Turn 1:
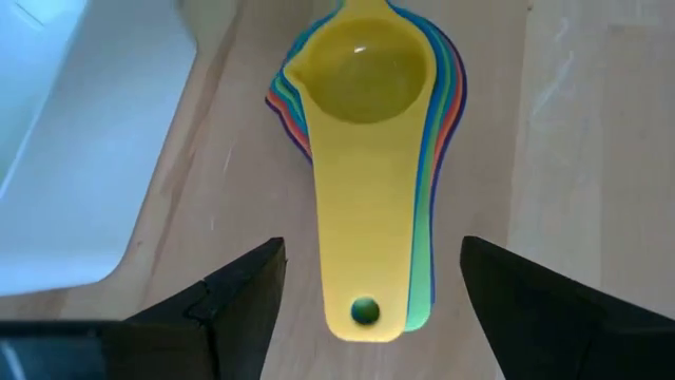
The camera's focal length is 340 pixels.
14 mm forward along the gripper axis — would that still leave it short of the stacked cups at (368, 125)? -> Yes
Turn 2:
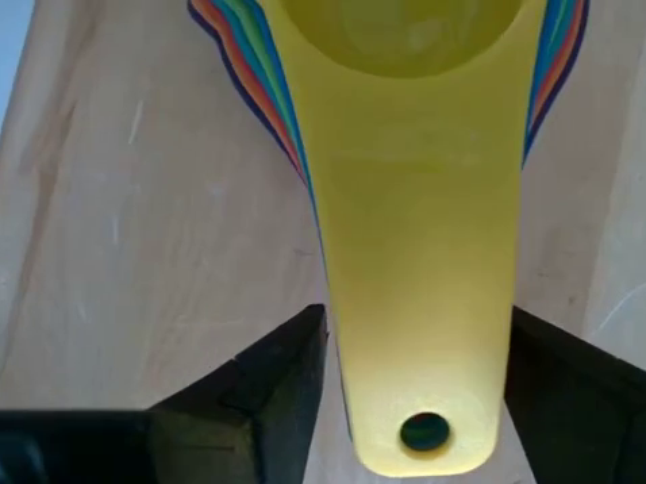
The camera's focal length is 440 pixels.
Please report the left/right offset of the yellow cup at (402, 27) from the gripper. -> 6 mm left
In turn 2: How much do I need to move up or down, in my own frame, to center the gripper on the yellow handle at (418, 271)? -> 28 mm up
